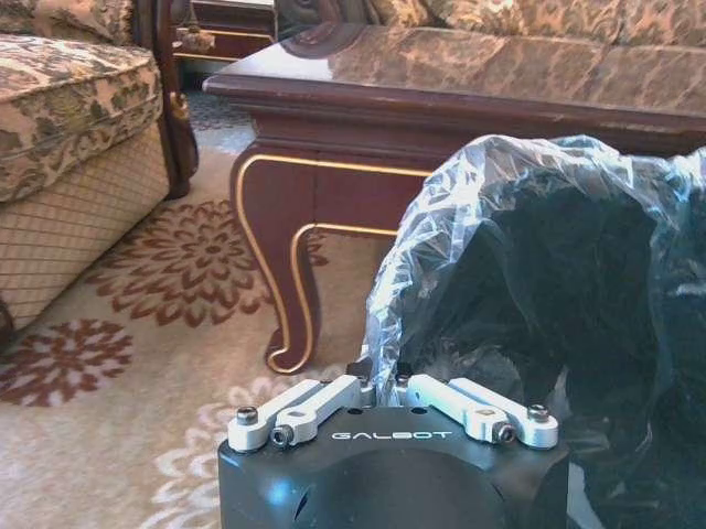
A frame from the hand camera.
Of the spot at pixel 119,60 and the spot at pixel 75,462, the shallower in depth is the spot at pixel 75,462.
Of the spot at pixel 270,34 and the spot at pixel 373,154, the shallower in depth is the spot at pixel 373,154.
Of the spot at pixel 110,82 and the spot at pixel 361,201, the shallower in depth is the spot at pixel 361,201.
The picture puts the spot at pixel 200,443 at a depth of 68.9 centimetres.
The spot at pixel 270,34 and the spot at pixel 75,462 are 146.2 centimetres apart.
